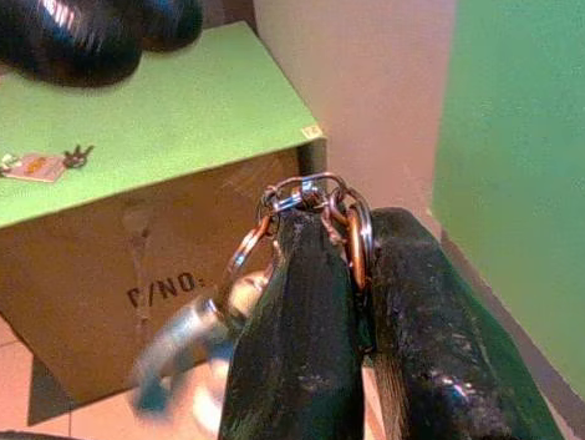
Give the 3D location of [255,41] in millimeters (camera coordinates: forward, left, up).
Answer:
(1057, 78, 379)

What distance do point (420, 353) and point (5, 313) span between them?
3.037 ft

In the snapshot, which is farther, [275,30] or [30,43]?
[275,30]

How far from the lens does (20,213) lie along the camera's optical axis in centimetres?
72.2

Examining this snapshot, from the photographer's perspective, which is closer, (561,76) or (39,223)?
(561,76)

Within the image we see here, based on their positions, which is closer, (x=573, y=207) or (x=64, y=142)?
(x=573, y=207)

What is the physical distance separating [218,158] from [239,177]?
0.136ft

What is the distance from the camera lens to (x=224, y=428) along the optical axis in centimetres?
6.3

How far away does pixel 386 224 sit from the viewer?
85 mm

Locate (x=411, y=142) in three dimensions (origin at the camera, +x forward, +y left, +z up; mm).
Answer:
(406, -97, 63)

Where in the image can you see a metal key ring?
(313, 198)

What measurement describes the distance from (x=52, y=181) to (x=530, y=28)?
70.9 centimetres

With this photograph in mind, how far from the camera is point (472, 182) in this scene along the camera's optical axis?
1.039ft

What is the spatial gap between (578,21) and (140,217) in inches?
25.65

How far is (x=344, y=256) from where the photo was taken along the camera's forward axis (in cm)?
8.2

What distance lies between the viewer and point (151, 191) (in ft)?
2.39

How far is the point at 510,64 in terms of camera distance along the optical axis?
25.2 cm

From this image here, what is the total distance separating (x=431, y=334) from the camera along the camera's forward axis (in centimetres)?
6.2
